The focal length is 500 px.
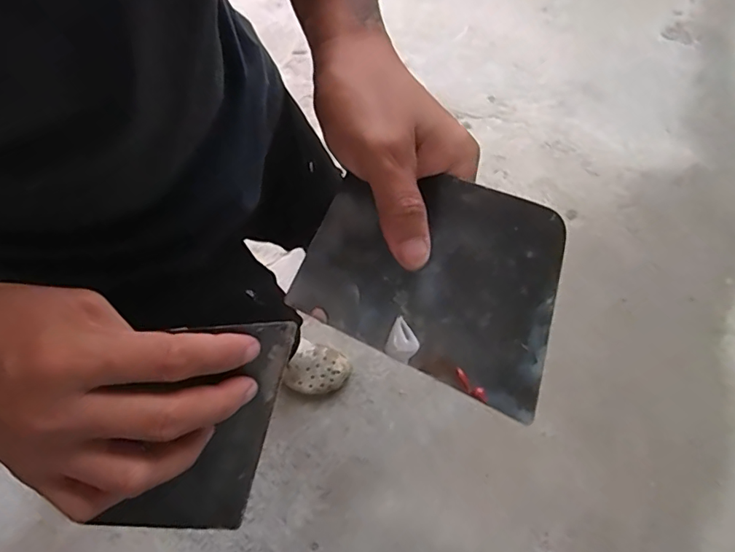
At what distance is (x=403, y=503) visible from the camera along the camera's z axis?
1.049 metres

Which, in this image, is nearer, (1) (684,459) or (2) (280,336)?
(2) (280,336)

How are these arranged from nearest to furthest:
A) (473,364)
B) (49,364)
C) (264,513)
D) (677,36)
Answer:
(49,364) → (473,364) → (264,513) → (677,36)

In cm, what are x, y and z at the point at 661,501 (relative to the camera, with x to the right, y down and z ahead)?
(59.4, 45.5, 101.8)

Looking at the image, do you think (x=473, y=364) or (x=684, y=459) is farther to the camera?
(x=684, y=459)

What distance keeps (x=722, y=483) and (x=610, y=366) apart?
0.301 metres

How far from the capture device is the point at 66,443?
214 millimetres

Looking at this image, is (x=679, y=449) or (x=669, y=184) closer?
(x=679, y=449)

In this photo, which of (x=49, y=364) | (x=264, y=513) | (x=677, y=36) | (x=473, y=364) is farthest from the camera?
(x=677, y=36)

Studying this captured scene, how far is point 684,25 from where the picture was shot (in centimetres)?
149.0

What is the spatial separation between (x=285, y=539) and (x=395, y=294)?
0.936 meters

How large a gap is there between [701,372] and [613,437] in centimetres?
25.5

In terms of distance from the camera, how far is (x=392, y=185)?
229mm

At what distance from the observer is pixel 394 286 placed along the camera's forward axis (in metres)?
0.258

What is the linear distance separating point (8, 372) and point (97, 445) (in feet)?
0.153

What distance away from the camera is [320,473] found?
1059 mm

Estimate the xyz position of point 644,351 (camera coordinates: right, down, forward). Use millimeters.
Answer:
(618, 167, 1123)

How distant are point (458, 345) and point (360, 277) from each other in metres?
0.062

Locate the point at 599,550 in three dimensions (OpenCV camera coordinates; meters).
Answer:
(0.460, 0.542, 0.997)

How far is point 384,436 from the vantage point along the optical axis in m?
1.094

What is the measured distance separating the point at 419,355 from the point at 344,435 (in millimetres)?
900

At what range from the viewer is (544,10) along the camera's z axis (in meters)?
1.527

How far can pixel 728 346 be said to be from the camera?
1.127 metres
